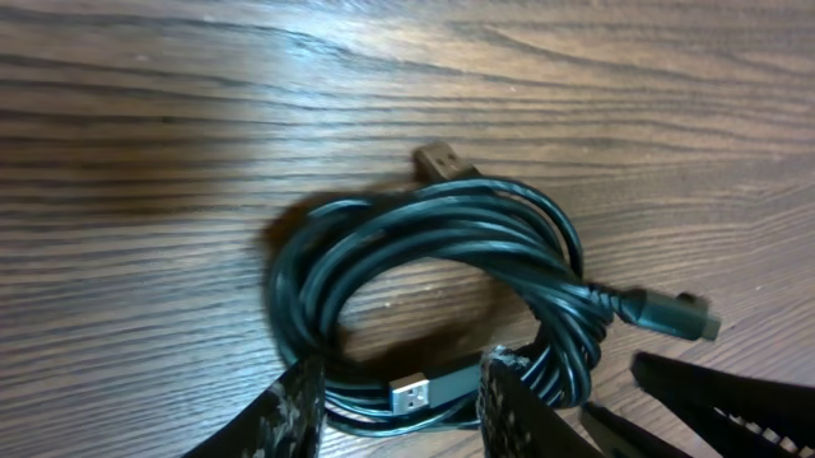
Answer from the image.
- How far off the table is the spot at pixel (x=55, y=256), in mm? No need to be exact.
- It's 0 mm up.
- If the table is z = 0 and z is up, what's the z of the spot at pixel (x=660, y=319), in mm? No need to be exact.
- It's 56 mm up.
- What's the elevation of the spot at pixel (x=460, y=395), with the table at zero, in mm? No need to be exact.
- Its height is 25 mm.
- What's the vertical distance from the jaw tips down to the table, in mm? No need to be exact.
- The drop is 56 mm.
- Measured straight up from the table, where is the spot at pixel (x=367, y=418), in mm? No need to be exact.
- It's 19 mm up.
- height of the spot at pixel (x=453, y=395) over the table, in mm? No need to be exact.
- It's 25 mm up.
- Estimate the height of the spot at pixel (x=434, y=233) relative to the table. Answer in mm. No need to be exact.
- It's 21 mm up.
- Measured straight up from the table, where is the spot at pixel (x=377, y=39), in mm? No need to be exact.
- It's 0 mm up.
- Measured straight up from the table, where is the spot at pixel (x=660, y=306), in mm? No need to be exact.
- Its height is 55 mm.
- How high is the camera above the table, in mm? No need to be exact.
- The camera is at 130 mm.
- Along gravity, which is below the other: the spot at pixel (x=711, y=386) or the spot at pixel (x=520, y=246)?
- The spot at pixel (x=520, y=246) is lower.
